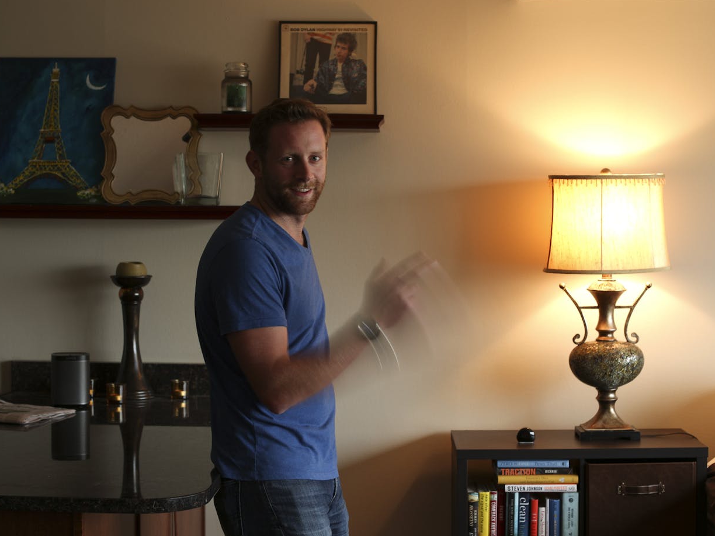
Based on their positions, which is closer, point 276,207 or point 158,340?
point 276,207

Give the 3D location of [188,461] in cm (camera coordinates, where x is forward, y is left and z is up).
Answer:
(205, 40, -46)

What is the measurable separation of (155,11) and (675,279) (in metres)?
2.00

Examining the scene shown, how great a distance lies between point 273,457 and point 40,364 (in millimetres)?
1579

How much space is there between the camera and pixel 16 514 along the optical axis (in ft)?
5.72

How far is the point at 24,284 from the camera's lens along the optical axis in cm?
306

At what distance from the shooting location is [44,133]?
301 centimetres

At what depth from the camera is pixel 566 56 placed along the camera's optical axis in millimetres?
2959

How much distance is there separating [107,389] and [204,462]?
0.92 meters

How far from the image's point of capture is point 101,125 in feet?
9.83

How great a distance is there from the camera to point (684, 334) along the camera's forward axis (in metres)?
2.97

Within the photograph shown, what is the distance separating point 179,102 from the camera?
3005 millimetres

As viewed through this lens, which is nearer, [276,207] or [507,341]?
[276,207]

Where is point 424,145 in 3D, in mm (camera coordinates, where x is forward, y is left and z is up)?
(2981, -228, 418)

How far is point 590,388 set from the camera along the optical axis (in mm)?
2998

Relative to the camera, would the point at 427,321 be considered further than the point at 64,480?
Yes

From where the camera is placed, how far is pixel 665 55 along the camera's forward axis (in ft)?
9.70

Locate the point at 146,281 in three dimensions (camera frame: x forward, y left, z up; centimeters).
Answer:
(290, 70, -5)

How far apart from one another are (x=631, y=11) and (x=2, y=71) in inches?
85.3

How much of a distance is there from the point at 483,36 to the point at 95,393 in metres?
1.80

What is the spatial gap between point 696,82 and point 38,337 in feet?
7.95
